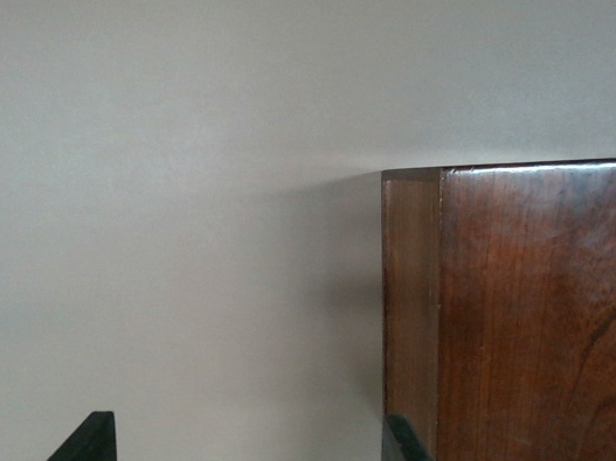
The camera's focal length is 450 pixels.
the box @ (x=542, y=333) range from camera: 38 centimeters
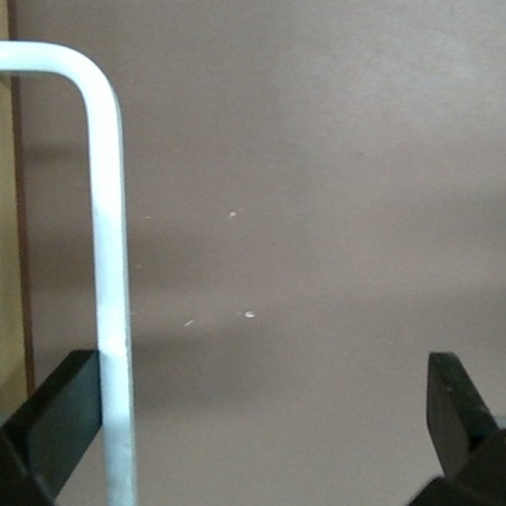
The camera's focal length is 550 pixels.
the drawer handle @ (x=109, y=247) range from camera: 13 centimeters
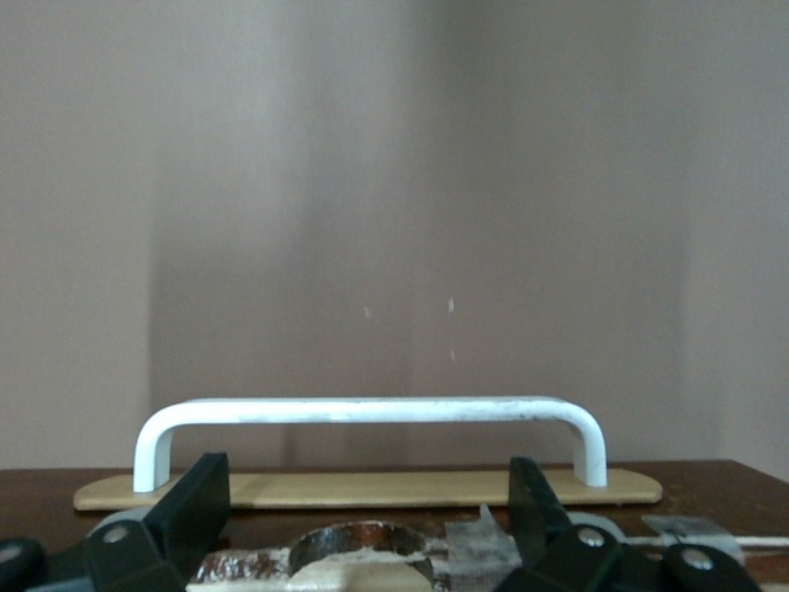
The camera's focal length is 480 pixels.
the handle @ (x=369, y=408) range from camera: 20 centimeters
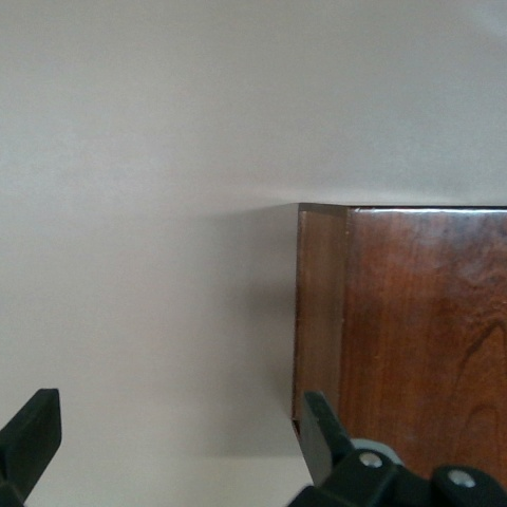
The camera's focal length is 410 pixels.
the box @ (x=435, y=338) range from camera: 41 centimeters
